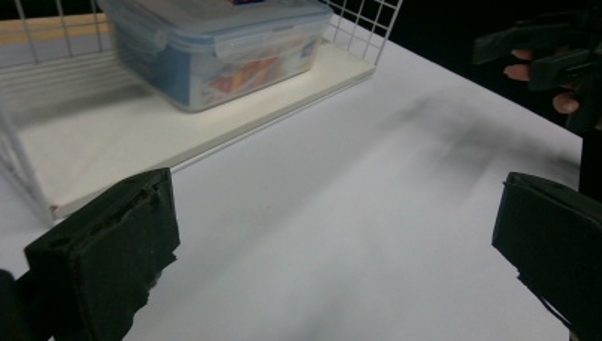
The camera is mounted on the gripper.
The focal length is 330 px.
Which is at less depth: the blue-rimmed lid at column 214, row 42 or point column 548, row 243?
point column 548, row 243
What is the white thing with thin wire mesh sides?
A small shelf or rack
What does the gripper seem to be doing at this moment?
Moving over a white tabletop with its jaws open
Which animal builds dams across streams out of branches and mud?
A beaver
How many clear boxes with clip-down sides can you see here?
There is one.
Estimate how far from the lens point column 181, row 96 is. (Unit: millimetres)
259
